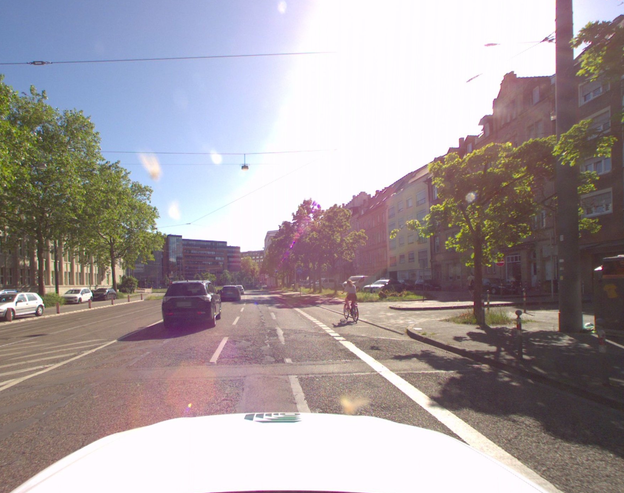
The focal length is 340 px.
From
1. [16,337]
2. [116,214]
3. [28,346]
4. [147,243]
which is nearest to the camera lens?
[28,346]

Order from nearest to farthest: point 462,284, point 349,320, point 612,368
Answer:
point 612,368
point 349,320
point 462,284

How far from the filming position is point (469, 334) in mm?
9385

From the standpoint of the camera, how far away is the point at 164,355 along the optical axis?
279 inches

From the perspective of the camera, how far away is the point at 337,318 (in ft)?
48.8

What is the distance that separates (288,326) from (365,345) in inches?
150

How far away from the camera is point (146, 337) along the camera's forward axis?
943 centimetres

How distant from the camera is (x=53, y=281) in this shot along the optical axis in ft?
144

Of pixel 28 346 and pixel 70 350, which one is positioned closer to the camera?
pixel 70 350

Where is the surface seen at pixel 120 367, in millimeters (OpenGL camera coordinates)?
(-3716, -2305, -6020)

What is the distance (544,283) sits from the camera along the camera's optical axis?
31096mm

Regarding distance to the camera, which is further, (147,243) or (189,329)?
(147,243)

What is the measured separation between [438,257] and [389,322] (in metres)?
37.0

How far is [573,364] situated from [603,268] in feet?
12.1

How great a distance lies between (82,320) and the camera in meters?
14.5

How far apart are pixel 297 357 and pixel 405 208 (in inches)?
2051

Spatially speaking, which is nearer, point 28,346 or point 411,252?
point 28,346

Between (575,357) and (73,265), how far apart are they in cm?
5980

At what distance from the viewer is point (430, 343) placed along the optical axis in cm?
892

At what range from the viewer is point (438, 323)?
466 inches

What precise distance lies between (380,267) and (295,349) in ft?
194

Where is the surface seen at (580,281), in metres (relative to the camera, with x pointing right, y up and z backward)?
(6.43, -0.91, -9.24)

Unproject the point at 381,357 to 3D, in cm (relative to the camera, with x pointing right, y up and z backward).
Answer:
(142, -230, -724)
